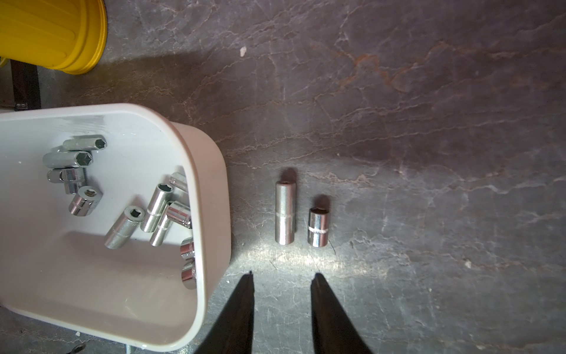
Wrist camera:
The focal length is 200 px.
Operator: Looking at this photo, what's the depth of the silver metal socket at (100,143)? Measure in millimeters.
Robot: 207
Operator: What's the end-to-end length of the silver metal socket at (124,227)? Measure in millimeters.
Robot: 51
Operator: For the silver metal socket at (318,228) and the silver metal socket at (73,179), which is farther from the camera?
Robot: silver metal socket at (73,179)
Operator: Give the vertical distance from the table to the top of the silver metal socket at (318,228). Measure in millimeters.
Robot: 16
